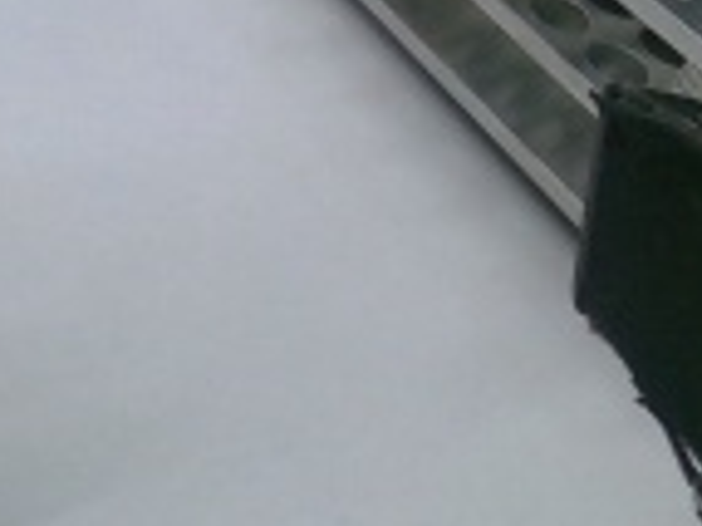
Looking through the camera, the spot at pixel (149, 17) is about 13 in away.
The depth of the spot at pixel (2, 41) is 11 in.
The spot at pixel (76, 248) has a depth from the camera of 10 in.
Of the spot at pixel (571, 518) and the spot at pixel (611, 307), the one farther from the camera is the spot at pixel (571, 518).
The camera is separated from the spot at pixel (463, 523) by 10 in.
The spot at pixel (149, 326) sits 10 in from the camera.
